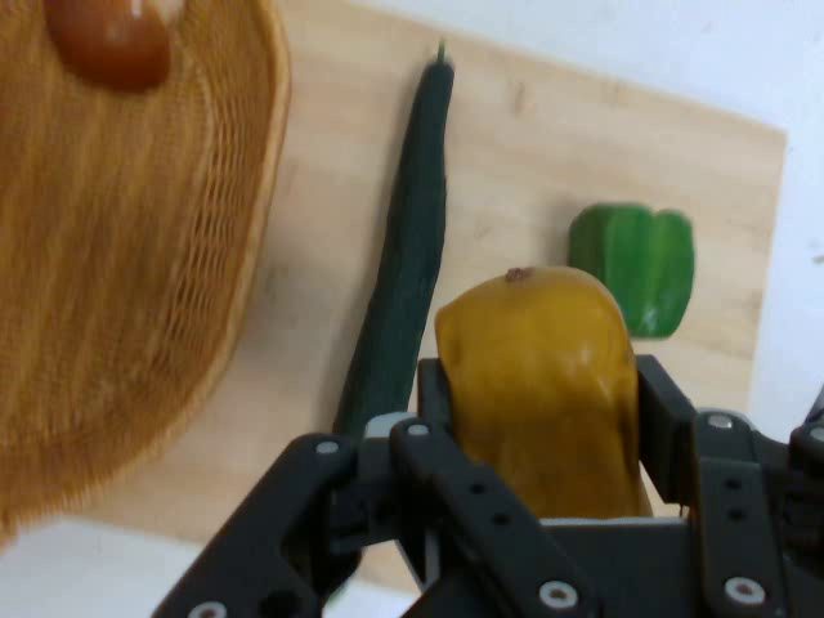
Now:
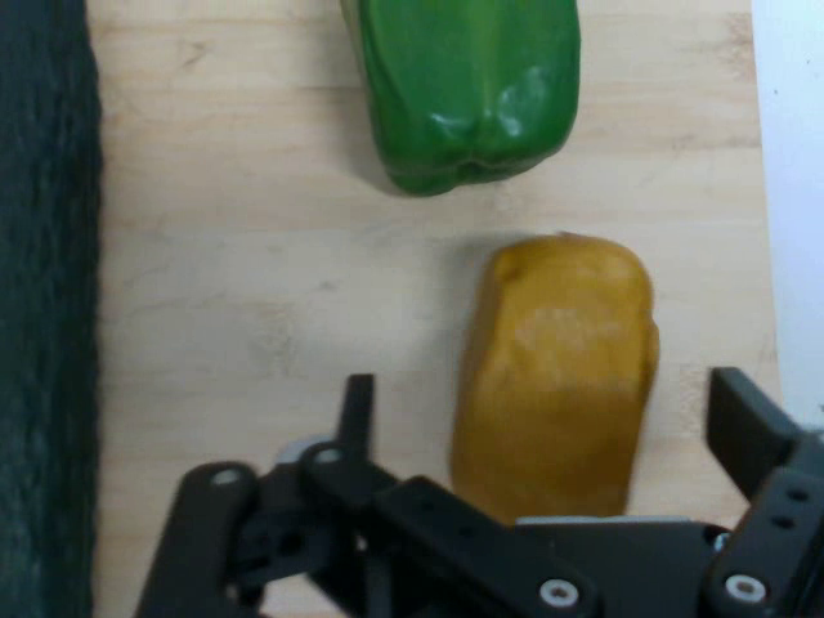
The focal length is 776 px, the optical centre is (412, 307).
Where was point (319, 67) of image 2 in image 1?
[544, 254]
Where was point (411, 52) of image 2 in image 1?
[619, 282]
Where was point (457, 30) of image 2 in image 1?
[641, 278]
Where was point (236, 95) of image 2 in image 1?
[499, 256]
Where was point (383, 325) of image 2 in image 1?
hidden
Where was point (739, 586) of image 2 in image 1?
on the gripper
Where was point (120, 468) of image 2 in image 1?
hidden
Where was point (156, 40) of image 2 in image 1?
[466, 216]
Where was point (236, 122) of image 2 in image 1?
[496, 270]
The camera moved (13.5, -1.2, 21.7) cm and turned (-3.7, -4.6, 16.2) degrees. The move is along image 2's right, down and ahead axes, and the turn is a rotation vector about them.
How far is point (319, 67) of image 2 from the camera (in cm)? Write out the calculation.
In image 1: (544, 254)
Lens distortion: small
With the camera's turn undone = (544, 254) rotated by (3.7, 4.6, -16.2) degrees = (582, 158)
Shift in x = 582 - 319 = 263 px
Pixels from centre = 582 - 412 = 170 px
Depth = (focal length · move right - pixels from centre · move ahead) / shift = (776 · 13.5 - 170 · 21.7) / 263 = (10476 - 3689) / 263 = 6787 / 263 = 25.8 cm
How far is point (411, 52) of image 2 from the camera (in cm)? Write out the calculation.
In image 1: (619, 282)
Lens distortion: small
With the camera's turn undone = (619, 282) rotated by (3.7, 4.6, -16.2) degrees = (665, 163)
Shift in x = 665 - 411 = 254 px
Pixels from centre = 665 - 412 = 253 px
Depth = (focal length · move right - pixels from centre · move ahead) / shift = (776 · 13.5 - 253 · 21.7) / 254 = (10476 - 5490.1) / 254 = 4985.9 / 254 = 19.6 cm
